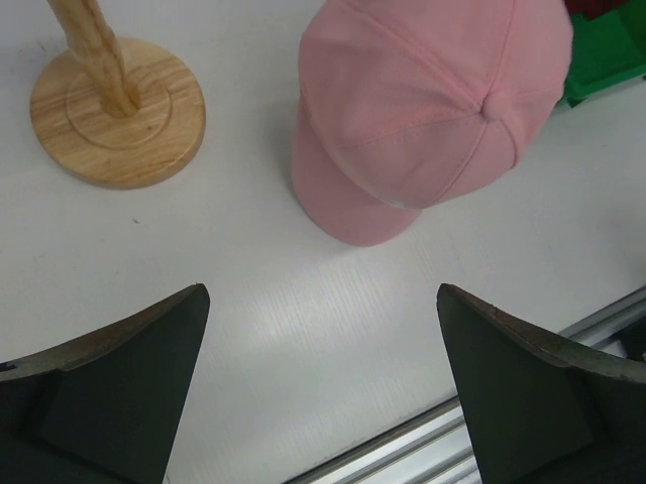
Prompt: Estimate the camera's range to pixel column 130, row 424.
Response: In this image, the depth of pixel column 130, row 424 is roughly 0.092 metres.

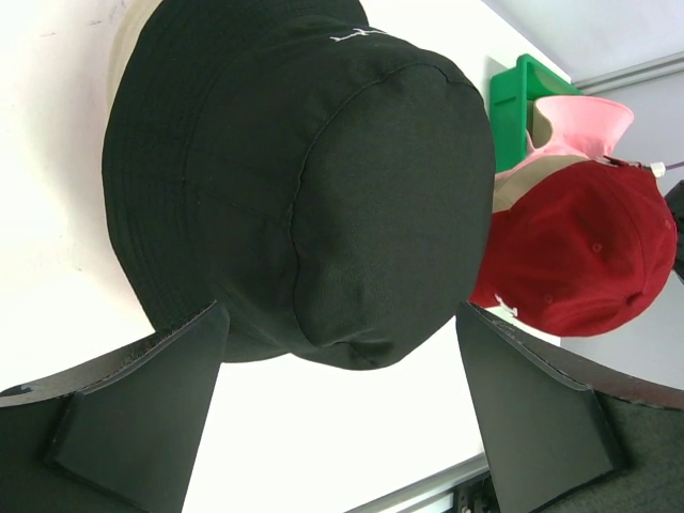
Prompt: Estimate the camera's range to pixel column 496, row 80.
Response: In this image, the depth of pixel column 496, row 80 is roughly 0.637 metres.

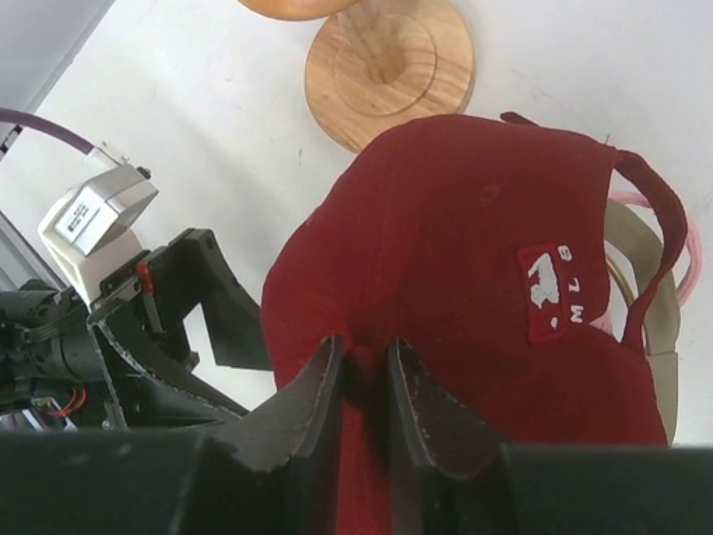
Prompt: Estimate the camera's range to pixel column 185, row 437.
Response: In this image, the depth of pixel column 185, row 437 is roughly 0.035 metres.

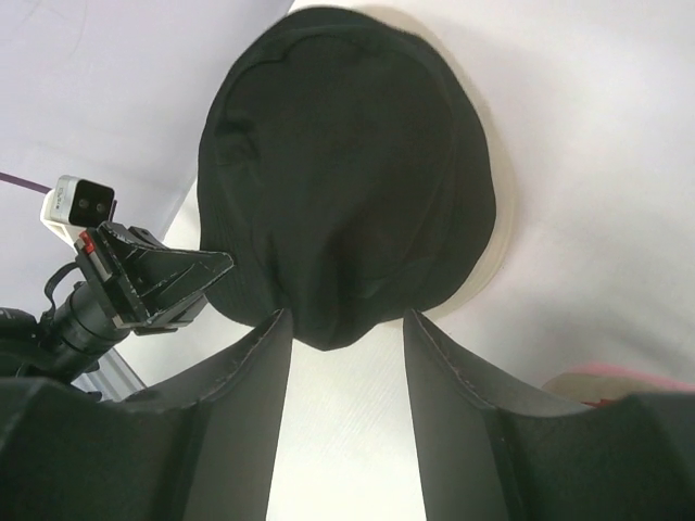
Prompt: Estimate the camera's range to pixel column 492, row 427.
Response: In this image, the depth of pixel column 492, row 427 is roughly 0.057 metres.

